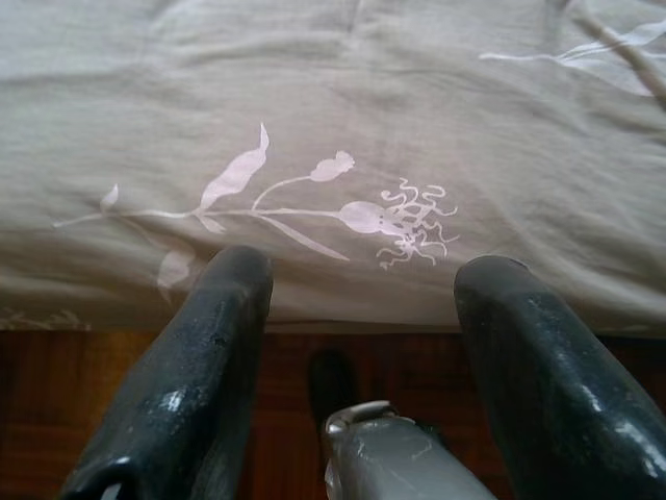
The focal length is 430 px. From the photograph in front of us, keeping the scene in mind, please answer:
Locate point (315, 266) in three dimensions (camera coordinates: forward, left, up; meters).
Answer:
(0.267, 0.011, -0.011)

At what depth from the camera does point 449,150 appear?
264mm

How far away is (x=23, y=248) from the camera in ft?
0.898

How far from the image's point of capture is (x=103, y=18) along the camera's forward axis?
291 mm

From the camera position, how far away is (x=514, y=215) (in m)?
0.257

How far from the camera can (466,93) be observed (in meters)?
0.269

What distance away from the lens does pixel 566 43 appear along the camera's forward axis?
0.889ft

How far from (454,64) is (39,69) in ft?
0.931

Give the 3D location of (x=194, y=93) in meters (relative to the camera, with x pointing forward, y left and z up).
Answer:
(0.280, 0.094, 0.104)

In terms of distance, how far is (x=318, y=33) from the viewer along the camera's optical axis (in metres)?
0.282

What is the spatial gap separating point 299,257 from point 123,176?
128mm

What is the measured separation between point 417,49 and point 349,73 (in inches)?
1.92

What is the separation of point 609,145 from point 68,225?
0.352m

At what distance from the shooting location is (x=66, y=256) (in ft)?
0.898

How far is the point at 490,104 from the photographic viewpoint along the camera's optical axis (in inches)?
10.50

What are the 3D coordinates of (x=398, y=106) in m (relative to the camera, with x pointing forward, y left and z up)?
(0.270, -0.042, 0.092)

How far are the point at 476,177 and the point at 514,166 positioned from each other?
0.026 m

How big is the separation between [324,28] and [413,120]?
0.295 ft
